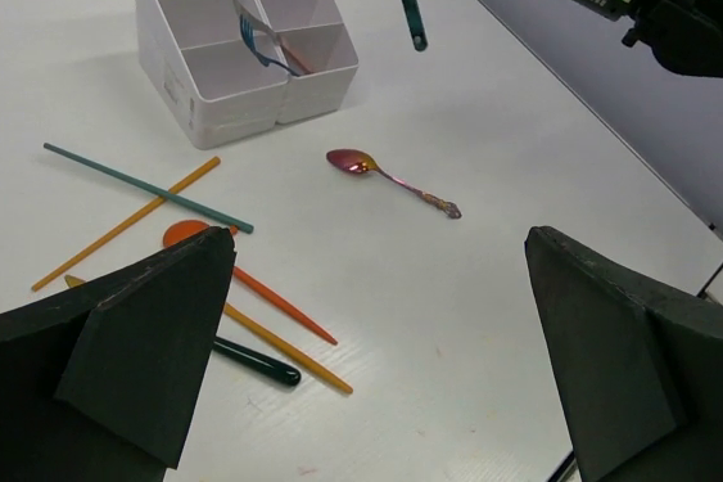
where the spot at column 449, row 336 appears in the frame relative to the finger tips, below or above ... Below.
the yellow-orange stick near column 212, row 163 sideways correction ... Left 6.8 inches.
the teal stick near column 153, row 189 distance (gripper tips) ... 14.2 inches.
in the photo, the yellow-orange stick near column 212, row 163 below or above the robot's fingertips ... Above.
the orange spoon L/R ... Left.
